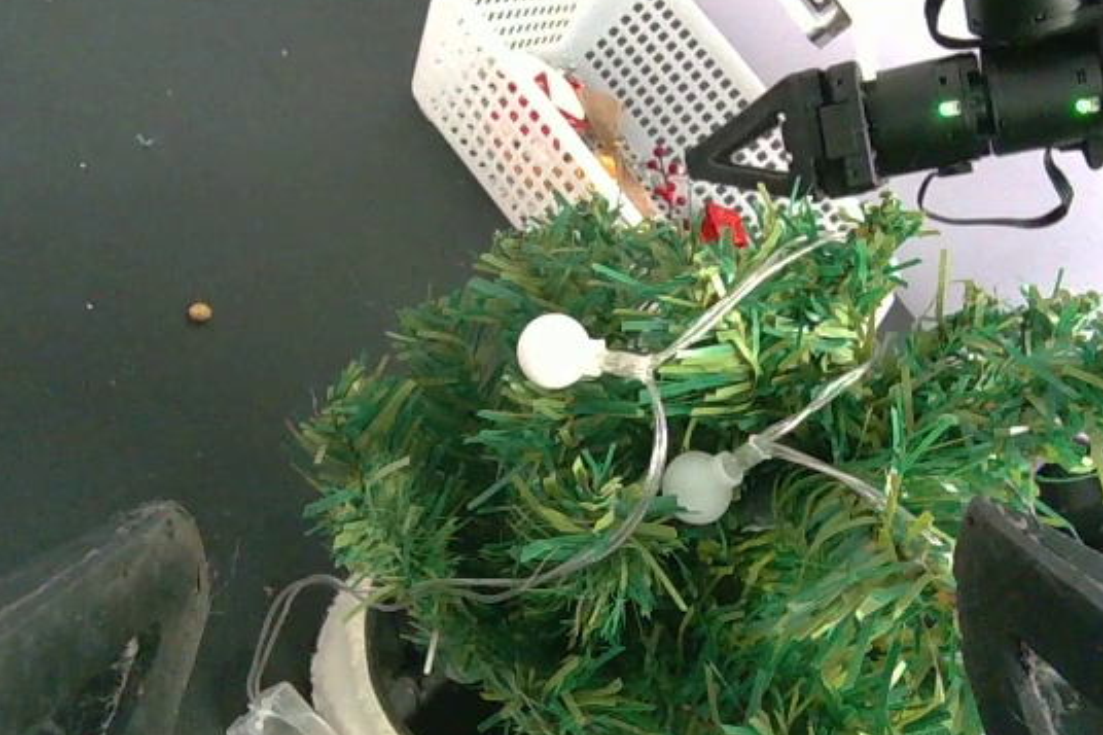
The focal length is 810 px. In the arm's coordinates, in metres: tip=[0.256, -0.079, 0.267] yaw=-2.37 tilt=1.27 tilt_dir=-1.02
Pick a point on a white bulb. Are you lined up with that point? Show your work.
White bulb: at (560, 357)
Where the gripper would land if lowered vertically: below the image
Gap right in the image ≈ 0.018 m
Gap up in the image ≈ 0.059 m
Image right, in the arm's axes = (cos(yaw), sin(yaw)) = (cos(-2.37), sin(-2.37)) = (-0.717, -0.697)
Image up, in the arm's axes = (-sin(yaw), cos(yaw)) = (0.697, -0.717)
Move = gap right × image right + gap up × image up = 0.018 × (-0.717, -0.697) + 0.059 × (0.697, -0.717) = (0.028, -0.055) m
New position = tip + move = (0.256, -0.079) + (0.028, -0.055) = (0.284, -0.134) m
Length of the move = √(0.028² + (-0.055)²) = 0.062 m
Lined up (within 0.02 m)? 0.062 ≥ 0.02, so no
